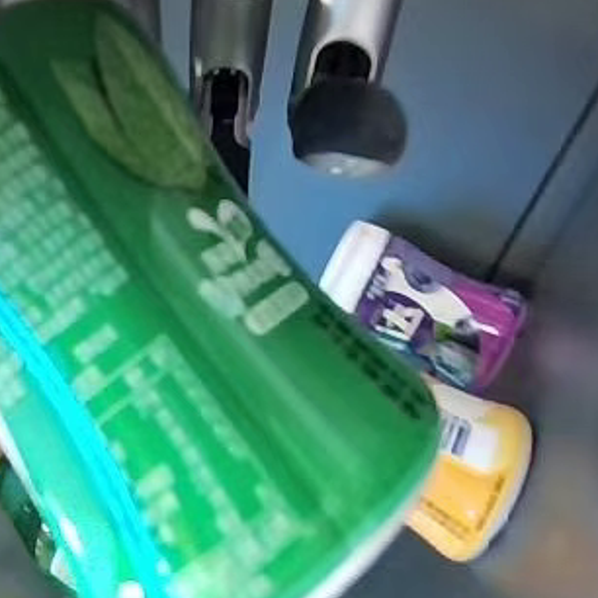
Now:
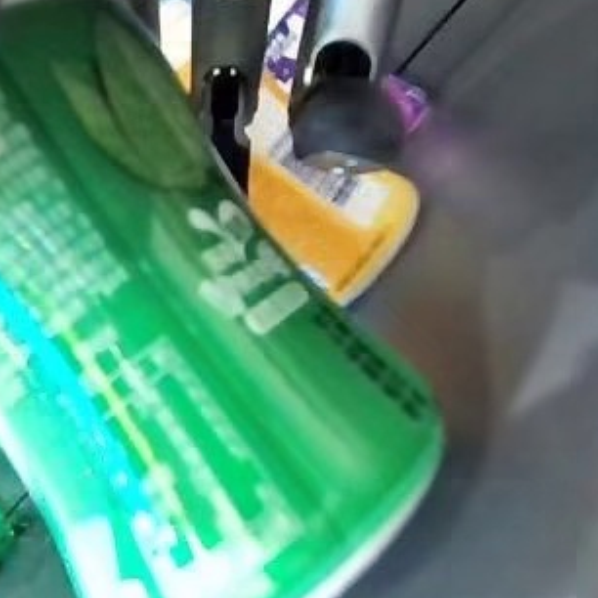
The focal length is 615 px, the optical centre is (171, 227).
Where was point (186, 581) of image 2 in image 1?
moved
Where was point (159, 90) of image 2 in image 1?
on the gripper
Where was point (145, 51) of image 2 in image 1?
on the gripper
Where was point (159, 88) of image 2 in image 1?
on the gripper
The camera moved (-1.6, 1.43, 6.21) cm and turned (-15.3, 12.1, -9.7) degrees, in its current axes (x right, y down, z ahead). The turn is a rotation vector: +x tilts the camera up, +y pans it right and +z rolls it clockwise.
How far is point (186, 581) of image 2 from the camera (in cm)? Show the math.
In image 1: it moved, so can't triangulate
Depth ≈ 6.7 cm
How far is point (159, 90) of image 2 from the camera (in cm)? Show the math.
In image 1: it moves with the camera, so can't triangulate
Depth ≈ 8.2 cm
